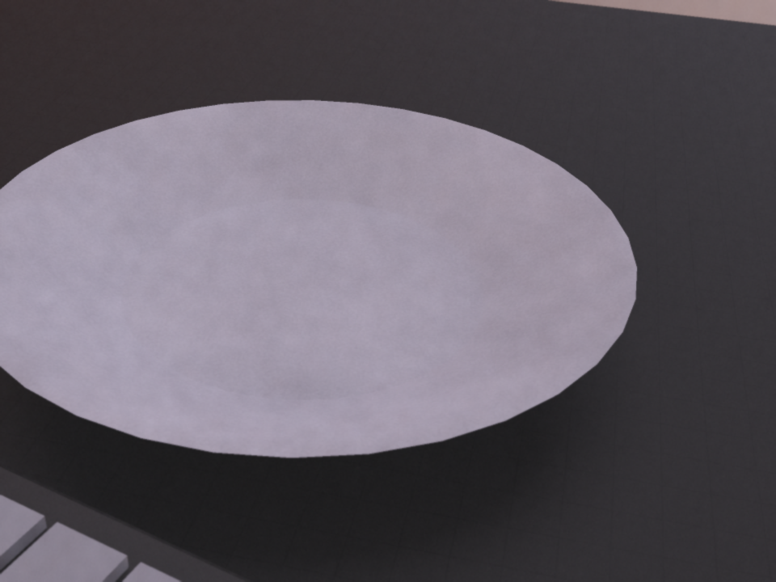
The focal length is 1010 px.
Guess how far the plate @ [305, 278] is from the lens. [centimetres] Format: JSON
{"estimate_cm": 27.9}

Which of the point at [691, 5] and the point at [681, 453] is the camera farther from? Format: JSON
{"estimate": "point at [691, 5]"}

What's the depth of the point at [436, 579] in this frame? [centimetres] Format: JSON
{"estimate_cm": 19.8}

